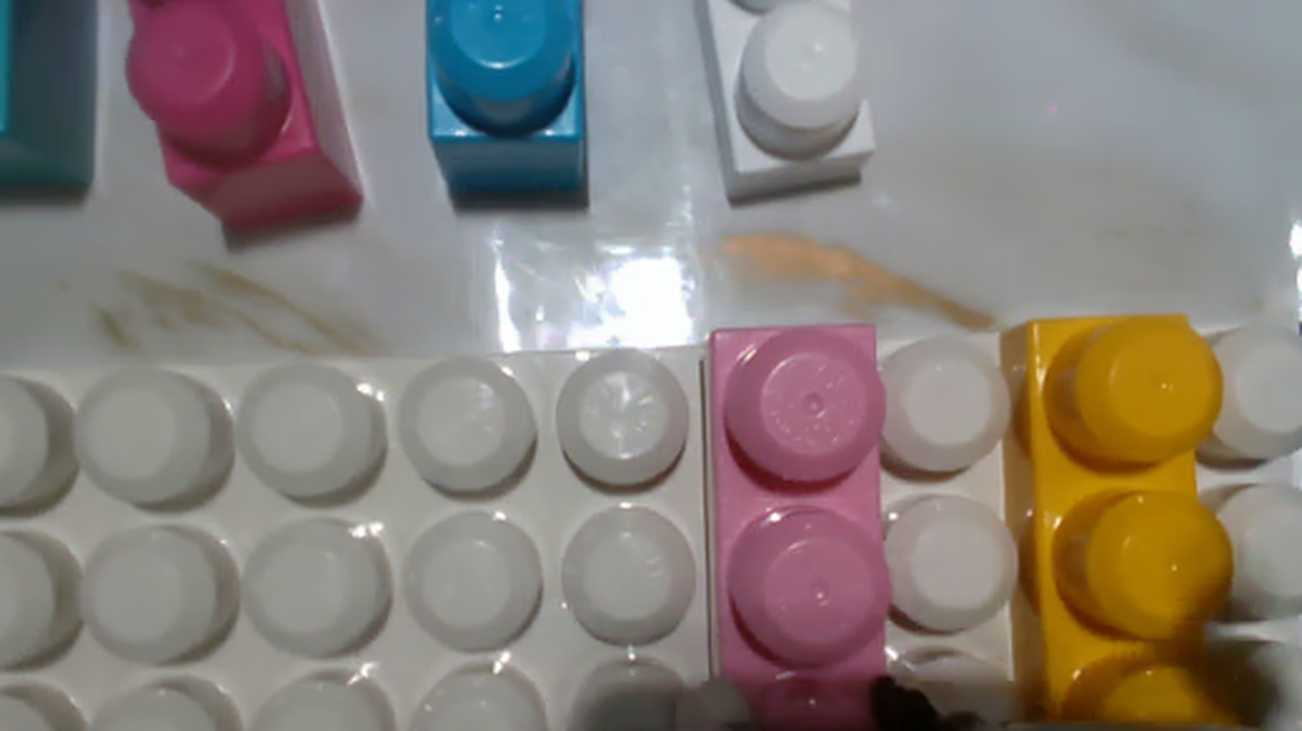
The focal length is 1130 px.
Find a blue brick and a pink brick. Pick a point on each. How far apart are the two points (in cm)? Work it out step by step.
Blue brick: at (504, 41), depth ≈ 20.8 cm
Pink brick: at (792, 376), depth ≈ 18.5 cm
Offset in the image plane ≈ 8.0 cm
Depth offset = 20.8 - 18.5 = 2.3 cm
Total distance = √(offset in the image plane² + depth offset²) = √(8.0² + 2.3²) = 8.3 cm
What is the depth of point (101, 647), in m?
0.23
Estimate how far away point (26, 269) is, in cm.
26.4
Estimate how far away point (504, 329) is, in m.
0.26
